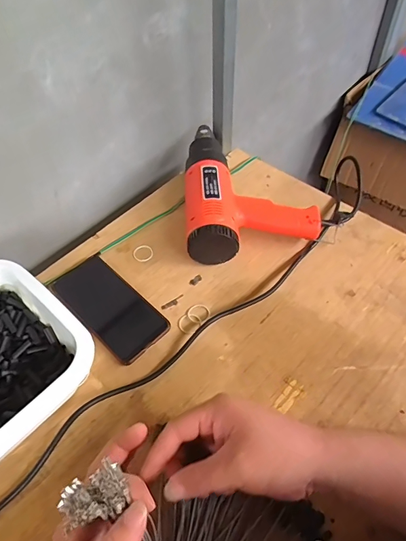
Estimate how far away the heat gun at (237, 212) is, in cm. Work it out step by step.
Endpoints: (208, 126), (208, 265)
True span ≈ 21.8 cm
Span in pixels = 265 − 126 = 139 px
Focal length ≈ 390 px
Depth = focal length × true span ÷ span in pixels = 390 × 21.8 ÷ 139 = 61.2 cm
